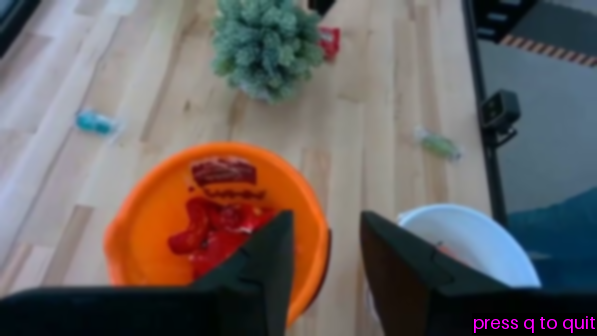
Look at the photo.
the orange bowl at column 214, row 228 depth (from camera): 1.0 ft
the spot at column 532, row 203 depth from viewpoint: 4.5 ft
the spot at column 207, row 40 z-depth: 1.6 ft
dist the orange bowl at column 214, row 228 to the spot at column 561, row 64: 7.6 ft
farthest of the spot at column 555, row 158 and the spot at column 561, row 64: the spot at column 561, row 64
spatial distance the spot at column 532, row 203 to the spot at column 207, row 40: 5.1 ft
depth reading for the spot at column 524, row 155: 4.9 ft
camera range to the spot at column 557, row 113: 5.3 ft
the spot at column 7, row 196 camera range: 1.2 ft
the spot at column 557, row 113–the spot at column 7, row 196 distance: 7.2 ft
